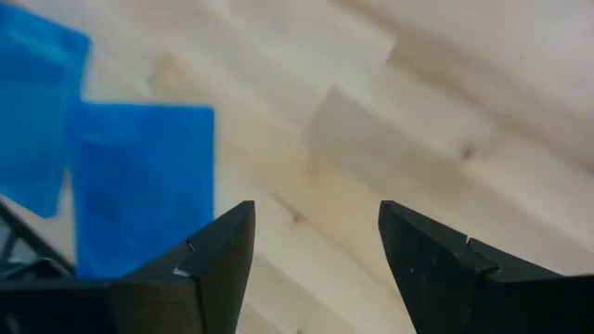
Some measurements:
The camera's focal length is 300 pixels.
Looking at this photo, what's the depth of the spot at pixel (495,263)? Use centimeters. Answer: Depth: 6.4 cm.
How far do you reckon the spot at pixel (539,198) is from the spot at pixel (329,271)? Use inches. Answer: I'd say 5.6 in.
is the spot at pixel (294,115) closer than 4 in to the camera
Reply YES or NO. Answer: NO
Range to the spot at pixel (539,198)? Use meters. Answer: 0.180 m, roughly.
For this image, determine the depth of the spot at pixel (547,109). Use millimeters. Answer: Approximately 172 mm.
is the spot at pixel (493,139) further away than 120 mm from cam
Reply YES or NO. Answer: YES
